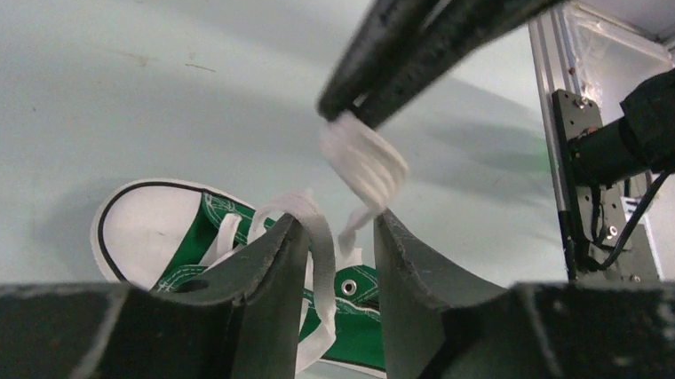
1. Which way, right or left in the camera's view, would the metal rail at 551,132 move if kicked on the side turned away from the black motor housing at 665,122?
right
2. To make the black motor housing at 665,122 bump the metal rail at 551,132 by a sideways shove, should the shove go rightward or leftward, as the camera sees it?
leftward
